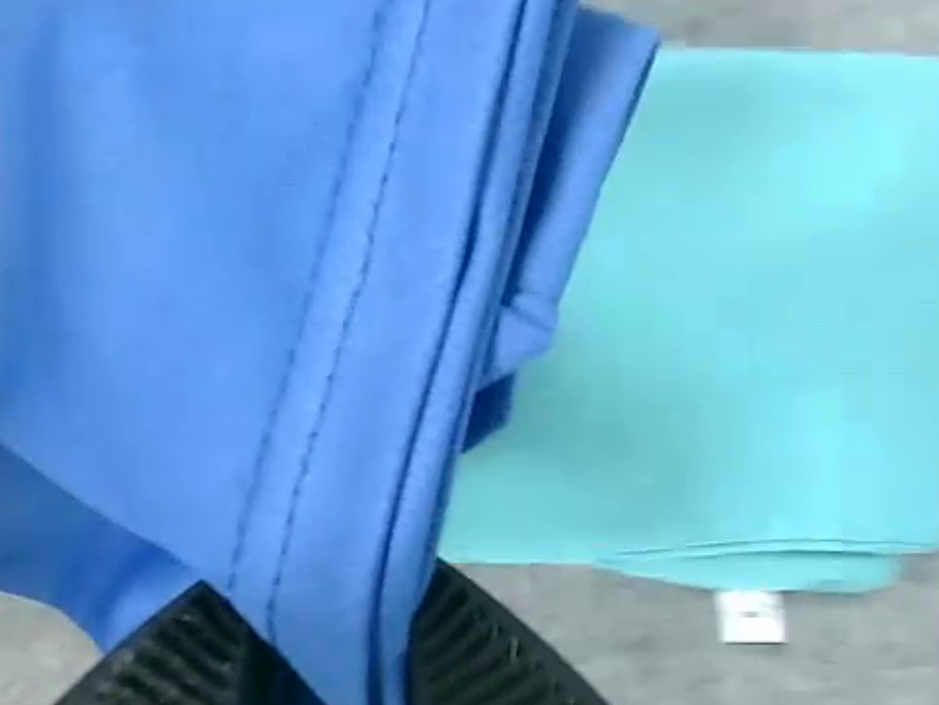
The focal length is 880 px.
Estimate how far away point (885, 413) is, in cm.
23.7
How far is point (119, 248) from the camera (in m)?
0.104
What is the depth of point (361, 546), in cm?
10.2
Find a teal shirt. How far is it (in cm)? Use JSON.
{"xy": [758, 296], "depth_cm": 24.0}
